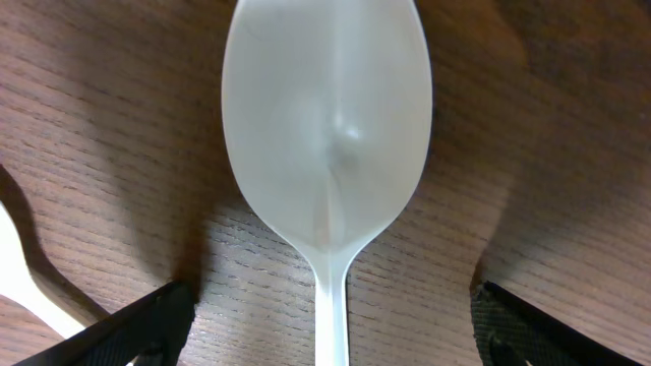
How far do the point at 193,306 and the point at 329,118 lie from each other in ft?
0.235

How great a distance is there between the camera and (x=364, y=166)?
70mm

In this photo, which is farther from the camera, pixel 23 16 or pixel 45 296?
pixel 45 296

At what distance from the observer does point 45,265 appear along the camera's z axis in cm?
8.8

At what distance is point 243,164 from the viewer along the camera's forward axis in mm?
68

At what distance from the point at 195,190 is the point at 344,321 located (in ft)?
0.191

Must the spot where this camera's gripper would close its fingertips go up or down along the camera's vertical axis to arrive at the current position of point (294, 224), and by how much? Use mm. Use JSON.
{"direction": "up", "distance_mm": 24}

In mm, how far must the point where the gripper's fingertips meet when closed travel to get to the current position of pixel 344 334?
16

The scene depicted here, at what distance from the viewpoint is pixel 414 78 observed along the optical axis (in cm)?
6.2

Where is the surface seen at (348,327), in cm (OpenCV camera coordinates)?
(0.7, 4.5, 10.4)

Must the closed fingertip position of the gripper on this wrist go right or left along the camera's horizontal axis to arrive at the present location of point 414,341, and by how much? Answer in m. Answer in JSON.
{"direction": "right", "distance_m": 0.029}

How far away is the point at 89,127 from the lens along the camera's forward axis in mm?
70

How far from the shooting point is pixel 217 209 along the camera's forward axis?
8.1 centimetres

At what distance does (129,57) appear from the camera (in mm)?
64

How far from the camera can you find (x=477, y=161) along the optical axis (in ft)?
0.250

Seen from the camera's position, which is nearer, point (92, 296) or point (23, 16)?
point (23, 16)

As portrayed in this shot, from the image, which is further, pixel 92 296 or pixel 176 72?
pixel 92 296

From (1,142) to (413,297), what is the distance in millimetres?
109

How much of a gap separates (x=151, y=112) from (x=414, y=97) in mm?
54

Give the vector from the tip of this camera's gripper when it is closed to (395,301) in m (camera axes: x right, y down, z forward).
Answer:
(0.021, 0.001, 0.003)

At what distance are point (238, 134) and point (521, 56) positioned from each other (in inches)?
2.30

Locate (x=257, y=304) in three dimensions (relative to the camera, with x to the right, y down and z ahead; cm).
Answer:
(-2.1, 3.6, 9.8)

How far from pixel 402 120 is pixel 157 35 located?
0.163ft

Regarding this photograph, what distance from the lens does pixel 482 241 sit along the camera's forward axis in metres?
0.088

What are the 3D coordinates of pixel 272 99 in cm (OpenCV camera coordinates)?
(-1.1, -1.6, 6.3)
